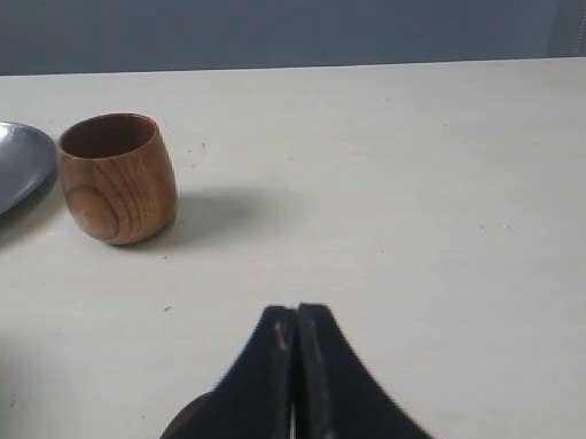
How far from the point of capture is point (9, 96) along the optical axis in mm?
610

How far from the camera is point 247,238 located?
41.0cm

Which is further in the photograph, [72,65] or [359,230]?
[72,65]

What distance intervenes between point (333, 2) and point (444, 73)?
0.310m

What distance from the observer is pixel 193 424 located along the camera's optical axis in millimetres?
75

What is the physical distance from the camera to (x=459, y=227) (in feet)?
1.352

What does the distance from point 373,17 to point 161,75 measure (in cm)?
39.5

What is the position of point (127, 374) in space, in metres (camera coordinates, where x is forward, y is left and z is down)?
(0.320, 0.091, 0.085)

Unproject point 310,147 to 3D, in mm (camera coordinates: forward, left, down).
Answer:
(509, -16, -66)

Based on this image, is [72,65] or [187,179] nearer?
[187,179]

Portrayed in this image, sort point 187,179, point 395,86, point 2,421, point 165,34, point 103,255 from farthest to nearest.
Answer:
point 165,34, point 395,86, point 187,179, point 103,255, point 2,421

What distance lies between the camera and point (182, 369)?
322 millimetres

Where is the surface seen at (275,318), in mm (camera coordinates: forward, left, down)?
(109, 3, 19)

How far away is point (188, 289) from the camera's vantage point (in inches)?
14.62

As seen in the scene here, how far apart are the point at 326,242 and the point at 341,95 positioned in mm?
240

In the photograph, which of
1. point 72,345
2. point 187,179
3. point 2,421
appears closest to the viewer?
point 2,421

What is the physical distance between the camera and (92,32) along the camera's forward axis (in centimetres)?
85.8

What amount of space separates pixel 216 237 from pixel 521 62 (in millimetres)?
441

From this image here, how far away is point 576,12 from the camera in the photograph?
0.908m

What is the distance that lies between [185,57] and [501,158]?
22.65 inches

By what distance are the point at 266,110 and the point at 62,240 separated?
0.242 meters

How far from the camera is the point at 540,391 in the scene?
0.303 metres

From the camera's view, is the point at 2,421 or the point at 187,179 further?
the point at 187,179
